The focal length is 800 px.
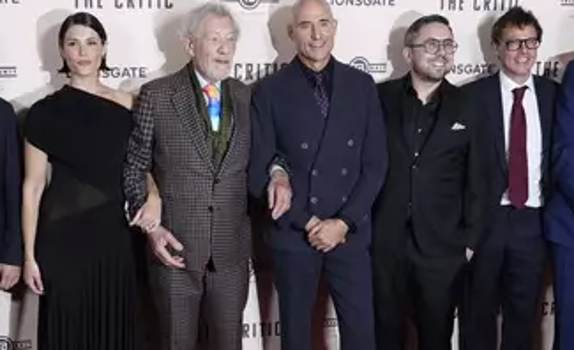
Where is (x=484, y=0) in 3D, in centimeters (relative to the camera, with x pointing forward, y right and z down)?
(374, 90, -79)

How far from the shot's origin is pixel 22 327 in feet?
11.2

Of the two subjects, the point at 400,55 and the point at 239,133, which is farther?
the point at 400,55

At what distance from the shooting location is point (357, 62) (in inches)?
144

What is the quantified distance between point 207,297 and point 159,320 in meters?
0.26

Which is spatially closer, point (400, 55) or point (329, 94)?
point (329, 94)

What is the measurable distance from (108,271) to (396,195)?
1.16 m

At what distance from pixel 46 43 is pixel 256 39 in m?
0.89

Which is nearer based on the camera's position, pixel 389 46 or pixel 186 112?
pixel 186 112

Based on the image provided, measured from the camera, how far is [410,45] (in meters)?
3.23

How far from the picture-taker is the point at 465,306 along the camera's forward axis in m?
3.59

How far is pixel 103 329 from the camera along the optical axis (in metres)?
2.99

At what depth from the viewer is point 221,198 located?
3042 millimetres

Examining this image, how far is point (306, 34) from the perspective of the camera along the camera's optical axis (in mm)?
3067

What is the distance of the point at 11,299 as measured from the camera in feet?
11.1

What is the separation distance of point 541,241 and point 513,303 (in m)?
0.30

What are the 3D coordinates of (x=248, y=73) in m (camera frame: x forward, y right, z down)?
(3.53, -0.17, -0.45)

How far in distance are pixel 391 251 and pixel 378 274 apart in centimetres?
11

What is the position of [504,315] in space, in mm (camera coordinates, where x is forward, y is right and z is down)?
(3599, 963, 626)

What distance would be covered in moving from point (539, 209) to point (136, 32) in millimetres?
1860

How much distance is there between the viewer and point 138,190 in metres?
3.00
